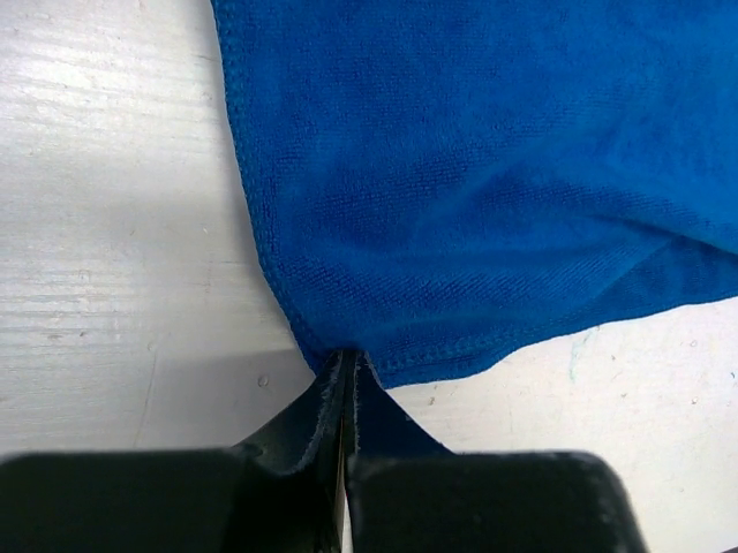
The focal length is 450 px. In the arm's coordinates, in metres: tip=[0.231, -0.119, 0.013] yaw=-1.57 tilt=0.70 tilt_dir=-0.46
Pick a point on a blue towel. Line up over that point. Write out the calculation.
Blue towel: pixel (482, 179)
Going straight down, the gripper lands at: (350, 352)
Error right in the image ≈ 0.045 m
Error up in the image ≈ 0.056 m
Image right, in the arm's axes = (cos(yaw), sin(yaw)) = (cos(-1.57), sin(-1.57)) = (0.001, -1.000)
Image up, in the arm's axes = (-sin(yaw), cos(yaw)) = (1.000, 0.001)
Move = error right × image right + error up × image up = 0.045 × (0.001, -1.000) + 0.056 × (1.000, 0.001) = (0.056, -0.045) m
New position = tip + move = (0.231, -0.119) + (0.056, -0.045) = (0.287, -0.164) m
Length of the move = √(0.056² + (-0.045)²) = 0.072 m
Lined up before moving (within 0.02 m)? 0.072 ≥ 0.02, so no
